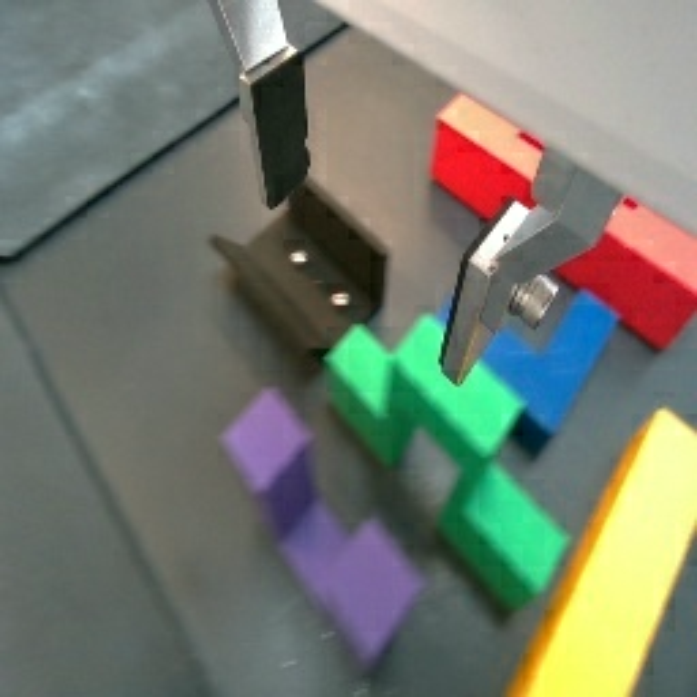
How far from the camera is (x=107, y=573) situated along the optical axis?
0.827 feet

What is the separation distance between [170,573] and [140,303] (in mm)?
179

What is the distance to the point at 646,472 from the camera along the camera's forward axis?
0.257m

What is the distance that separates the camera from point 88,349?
13.69 inches

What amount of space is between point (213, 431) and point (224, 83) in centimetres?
31.6

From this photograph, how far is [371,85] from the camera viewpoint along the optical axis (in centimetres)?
49.6

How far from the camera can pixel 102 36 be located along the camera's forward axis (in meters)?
0.419

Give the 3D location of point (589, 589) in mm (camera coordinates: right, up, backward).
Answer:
(136, -99, -230)

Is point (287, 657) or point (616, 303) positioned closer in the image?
point (287, 657)

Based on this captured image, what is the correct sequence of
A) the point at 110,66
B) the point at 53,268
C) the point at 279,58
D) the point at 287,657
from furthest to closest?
1. the point at 110,66
2. the point at 53,268
3. the point at 287,657
4. the point at 279,58

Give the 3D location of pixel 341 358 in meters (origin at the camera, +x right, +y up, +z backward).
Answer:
(0.001, -0.005, -0.287)

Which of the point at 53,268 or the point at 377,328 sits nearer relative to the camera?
the point at 377,328

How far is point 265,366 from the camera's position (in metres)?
0.338

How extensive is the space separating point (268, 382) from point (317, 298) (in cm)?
6.8

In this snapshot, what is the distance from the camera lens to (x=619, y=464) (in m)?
0.295

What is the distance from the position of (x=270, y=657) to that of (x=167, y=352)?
193 mm

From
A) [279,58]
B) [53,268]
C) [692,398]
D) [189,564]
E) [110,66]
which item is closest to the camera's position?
[279,58]

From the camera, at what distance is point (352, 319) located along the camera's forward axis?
34.6 centimetres

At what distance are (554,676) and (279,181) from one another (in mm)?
227

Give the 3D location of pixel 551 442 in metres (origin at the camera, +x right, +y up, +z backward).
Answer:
(0.152, -0.051, -0.305)

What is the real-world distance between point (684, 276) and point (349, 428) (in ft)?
0.822

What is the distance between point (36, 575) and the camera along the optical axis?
0.758 feet

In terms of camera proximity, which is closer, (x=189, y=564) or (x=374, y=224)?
(x=189, y=564)
